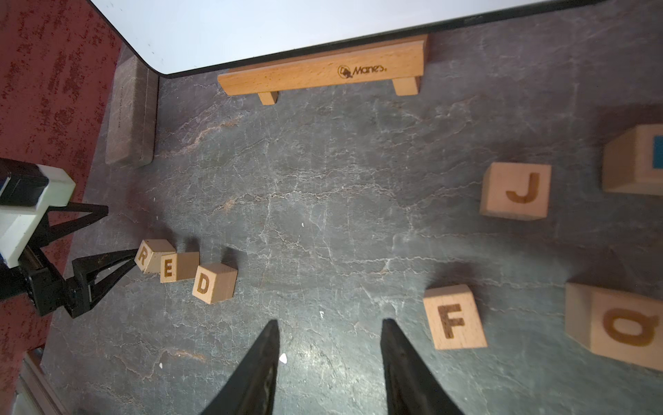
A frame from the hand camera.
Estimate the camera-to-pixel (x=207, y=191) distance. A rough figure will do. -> I'd estimate 30 cm.
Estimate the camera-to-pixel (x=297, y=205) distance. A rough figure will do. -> I'd estimate 24 cm.
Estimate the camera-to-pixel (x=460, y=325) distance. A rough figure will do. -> I'd estimate 14 cm.
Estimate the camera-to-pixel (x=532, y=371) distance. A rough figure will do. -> I'd estimate 15 cm.
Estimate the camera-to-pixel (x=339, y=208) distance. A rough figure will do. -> I'd estimate 22 cm.
